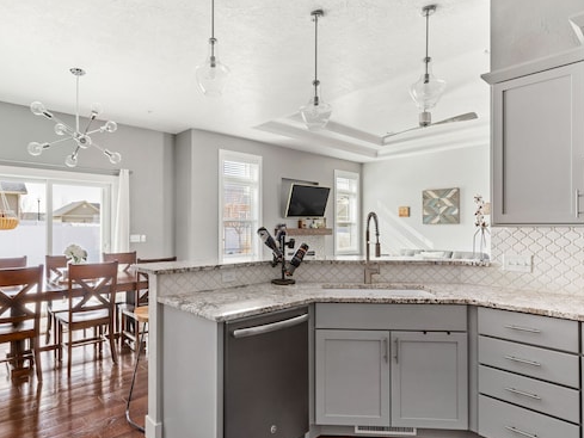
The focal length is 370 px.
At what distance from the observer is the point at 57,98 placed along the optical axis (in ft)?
14.3

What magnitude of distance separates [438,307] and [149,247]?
4.74 metres

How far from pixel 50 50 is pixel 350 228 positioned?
270 inches

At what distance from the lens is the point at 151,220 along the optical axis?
5833 mm

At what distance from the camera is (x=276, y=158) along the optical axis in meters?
7.09

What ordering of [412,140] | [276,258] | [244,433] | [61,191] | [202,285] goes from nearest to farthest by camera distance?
[244,433]
[202,285]
[276,258]
[61,191]
[412,140]

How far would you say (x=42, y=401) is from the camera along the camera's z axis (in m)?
2.62

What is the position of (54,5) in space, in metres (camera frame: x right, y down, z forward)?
(-1.71, -1.54, 2.55)

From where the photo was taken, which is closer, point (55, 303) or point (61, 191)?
point (55, 303)

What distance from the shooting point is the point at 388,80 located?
430 centimetres

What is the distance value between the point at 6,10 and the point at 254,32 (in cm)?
184

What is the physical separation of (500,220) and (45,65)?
13.5 ft

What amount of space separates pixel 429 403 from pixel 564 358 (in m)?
0.75

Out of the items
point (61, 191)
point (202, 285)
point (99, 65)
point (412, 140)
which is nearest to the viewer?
point (202, 285)

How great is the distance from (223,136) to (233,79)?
231cm

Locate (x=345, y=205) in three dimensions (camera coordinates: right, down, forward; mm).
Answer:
(1210, -299, 8679)

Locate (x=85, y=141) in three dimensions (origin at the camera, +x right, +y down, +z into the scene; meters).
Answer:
(-2.11, -0.79, 3.62)

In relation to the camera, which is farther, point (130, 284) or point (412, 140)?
point (412, 140)

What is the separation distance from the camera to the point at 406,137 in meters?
7.60

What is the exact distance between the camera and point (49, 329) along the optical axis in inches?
156

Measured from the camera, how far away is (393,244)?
828cm

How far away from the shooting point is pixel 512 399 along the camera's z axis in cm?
211
